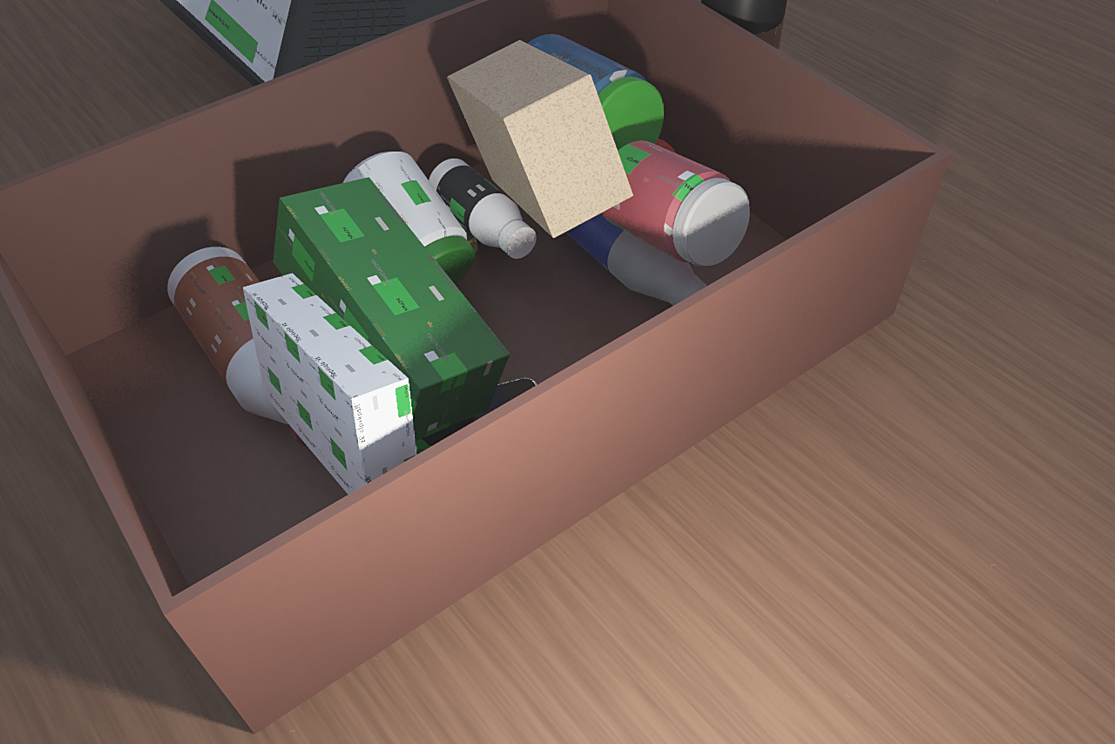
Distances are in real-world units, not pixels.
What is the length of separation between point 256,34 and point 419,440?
0.589 m

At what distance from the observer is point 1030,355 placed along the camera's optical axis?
0.794m

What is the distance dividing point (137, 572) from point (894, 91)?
0.876m

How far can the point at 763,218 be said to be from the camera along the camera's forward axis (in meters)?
0.900

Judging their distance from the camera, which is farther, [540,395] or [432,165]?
[432,165]

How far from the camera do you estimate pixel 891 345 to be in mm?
805

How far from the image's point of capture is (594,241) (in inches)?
32.85

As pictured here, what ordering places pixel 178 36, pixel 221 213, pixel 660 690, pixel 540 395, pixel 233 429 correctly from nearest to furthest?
pixel 540 395
pixel 660 690
pixel 233 429
pixel 221 213
pixel 178 36

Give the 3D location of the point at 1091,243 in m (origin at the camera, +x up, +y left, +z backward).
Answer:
(0.118, -0.490, -0.878)

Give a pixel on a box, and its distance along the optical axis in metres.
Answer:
(392, 298), 0.689 metres

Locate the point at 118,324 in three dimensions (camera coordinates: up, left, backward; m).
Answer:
(0.041, 0.381, -0.829)

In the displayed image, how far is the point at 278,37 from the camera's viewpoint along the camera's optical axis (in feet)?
3.581

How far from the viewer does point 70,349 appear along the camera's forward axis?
2.675 feet

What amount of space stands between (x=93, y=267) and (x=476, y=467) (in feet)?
1.366

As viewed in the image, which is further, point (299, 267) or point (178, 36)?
point (178, 36)

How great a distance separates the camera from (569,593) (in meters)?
0.666

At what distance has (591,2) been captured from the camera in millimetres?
926

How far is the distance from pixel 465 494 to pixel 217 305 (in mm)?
303
